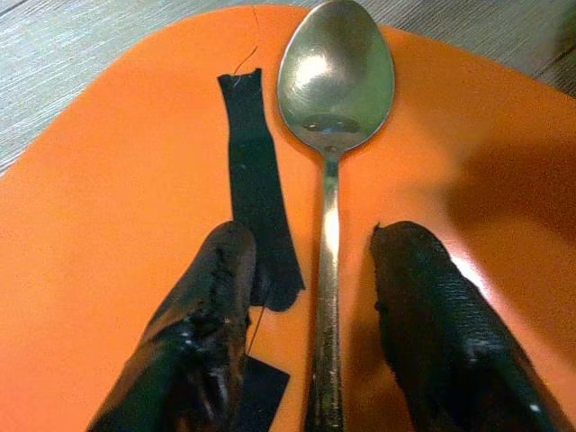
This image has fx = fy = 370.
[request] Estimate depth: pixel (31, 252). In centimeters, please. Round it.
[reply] 11
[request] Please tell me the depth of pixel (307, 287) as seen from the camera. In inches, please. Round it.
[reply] 4
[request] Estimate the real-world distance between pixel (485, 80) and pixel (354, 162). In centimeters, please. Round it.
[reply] 5
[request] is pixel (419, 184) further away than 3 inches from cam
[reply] yes
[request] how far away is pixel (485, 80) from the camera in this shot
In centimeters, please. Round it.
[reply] 12
